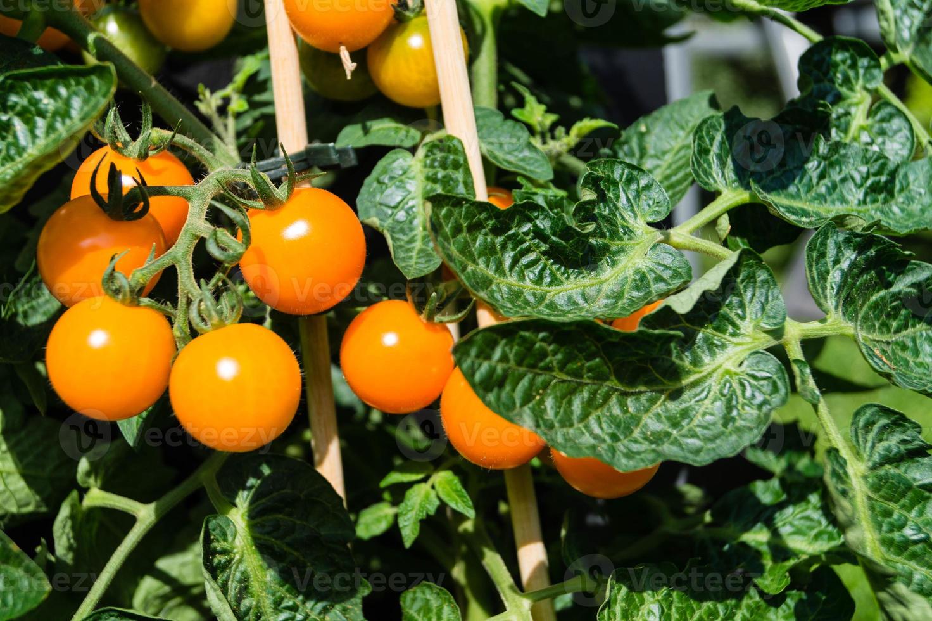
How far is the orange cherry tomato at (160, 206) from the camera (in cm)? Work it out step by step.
Opposite edges: (81, 163), (187, 215)
Physical span ≈ 2.7 cm
Apparent span = √((187 − 81)² + (215 − 163)²) = 118 px
Focal length ≈ 2720 px
Depth = focal length × physical span / apparent span = 2720 × 2.7 / 118 = 62.2 cm
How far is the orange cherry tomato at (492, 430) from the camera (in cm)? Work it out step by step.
Opposite edges: (443, 387), (530, 461)
Physical span ≈ 2.6 cm
Apparent span = √((530 − 443)² + (461 − 387)²) = 114 px
Depth = focal length × physical span / apparent span = 2720 × 2.6 / 114 = 62.0 cm
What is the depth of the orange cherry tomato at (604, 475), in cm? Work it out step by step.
Opposite edges: (550, 452), (658, 469)
Physical span ≈ 2.5 cm
Apparent span = √((658 − 550)² + (469 − 452)²) = 109 px
Depth = focal length × physical span / apparent span = 2720 × 2.5 / 109 = 62.4 cm
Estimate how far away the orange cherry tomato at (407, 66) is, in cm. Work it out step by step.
Opposite edges: (410, 18), (426, 108)
Physical span ≈ 2.2 cm
Apparent span = √((426 − 410)² + (108 − 18)²) = 91 px
Depth = focal length × physical span / apparent span = 2720 × 2.2 / 91 = 65.8 cm
